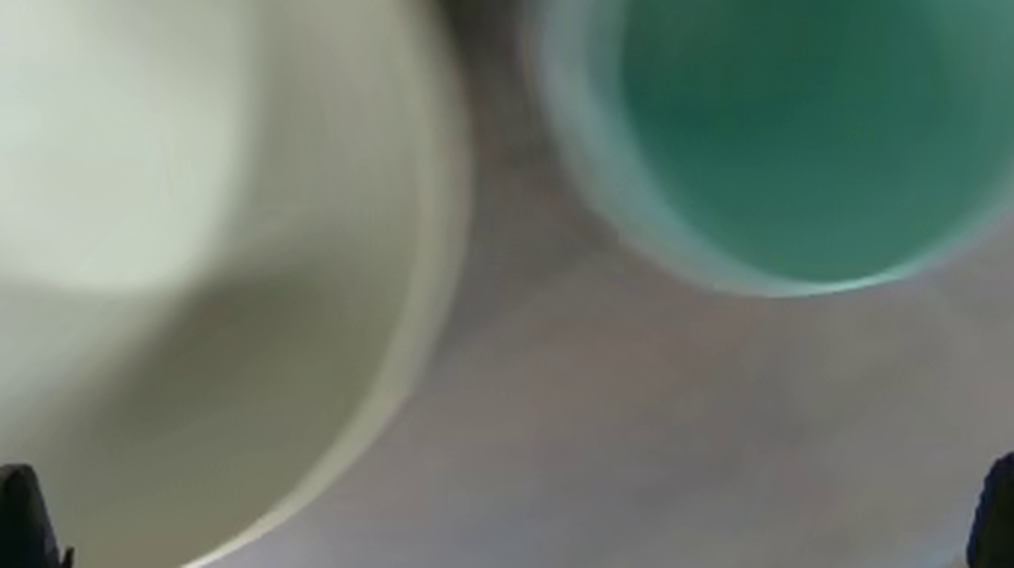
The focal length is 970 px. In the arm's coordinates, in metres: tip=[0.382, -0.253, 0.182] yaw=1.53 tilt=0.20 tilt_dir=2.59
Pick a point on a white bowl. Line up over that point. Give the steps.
White bowl: pixel (19, 141)
Spot straight below the gripper: (460, 104)
Error right in the picture ≈ -0.111 m
Error up in the picture ≈ -0.003 m
Picture right, in the arm's axes = (cos(yaw), sin(yaw)) = (cos(1.53), sin(1.53)) = (0.041, 0.999)
Picture up, in the arm's axes = (-sin(yaw), cos(yaw)) = (-0.999, 0.041)
Move = error right * picture right + error up * picture up = -0.111 * (0.041, 0.999) + (-0.003) * (-0.999, 0.041) = (-0.002, -0.111) m
Target = tip + move = (0.382, -0.253) + (-0.002, -0.111) = (0.380, -0.364) m
Length of the move = sqrt((-0.002)^2 + (-0.111)^2) = 0.111 m
Lined up already (within 0.02 m)? 0.111 >= 0.02, so no
